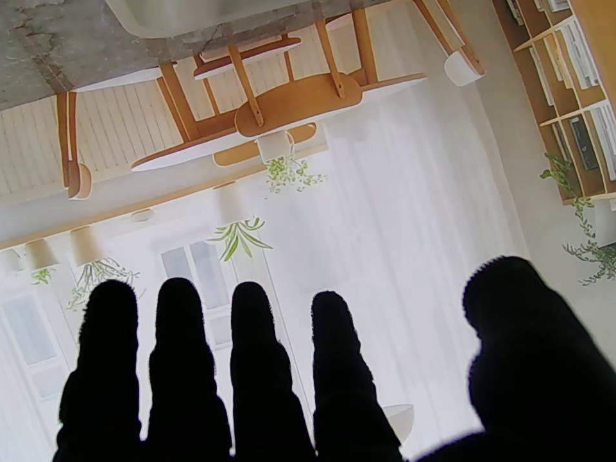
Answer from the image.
I'd like to know which is nearer the camera: the spot at pixel 139,44 or the spot at pixel 225,164.
The spot at pixel 139,44.
Please tell me the depth of the spot at pixel 185,102 as seen from the camera.
47.5 cm.
Is the camera closer to the spot at pixel 43,20 than to the spot at pixel 332,228?
Yes.
How much distance separates the camera from the spot at pixel 366,333?
48.0 cm.
